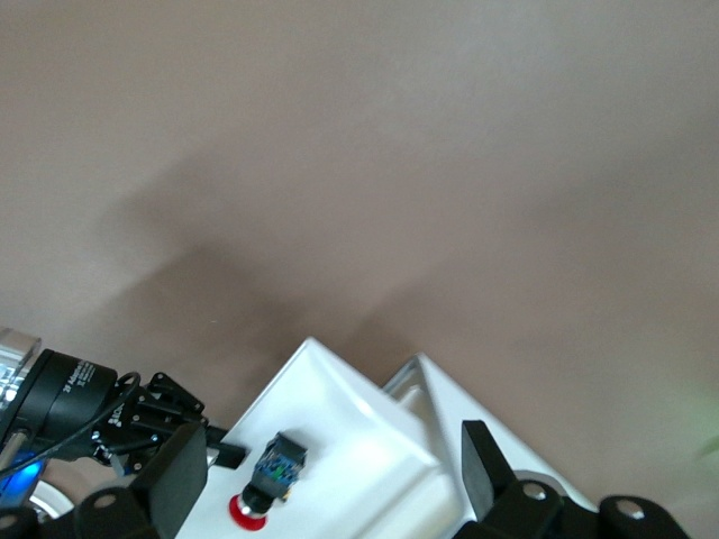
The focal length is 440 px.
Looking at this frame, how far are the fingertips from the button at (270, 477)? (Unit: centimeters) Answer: 27.5 centimeters
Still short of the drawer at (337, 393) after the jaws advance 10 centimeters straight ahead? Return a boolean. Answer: true
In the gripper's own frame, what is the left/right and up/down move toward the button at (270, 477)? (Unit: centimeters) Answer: left: 7.1 centimeters, then down: 15.5 centimeters
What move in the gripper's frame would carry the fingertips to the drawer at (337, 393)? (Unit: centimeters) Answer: left: 1.0 centimeters, then down: 8.2 centimeters, then forward: 23.5 centimeters
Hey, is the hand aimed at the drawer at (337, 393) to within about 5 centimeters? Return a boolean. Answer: false
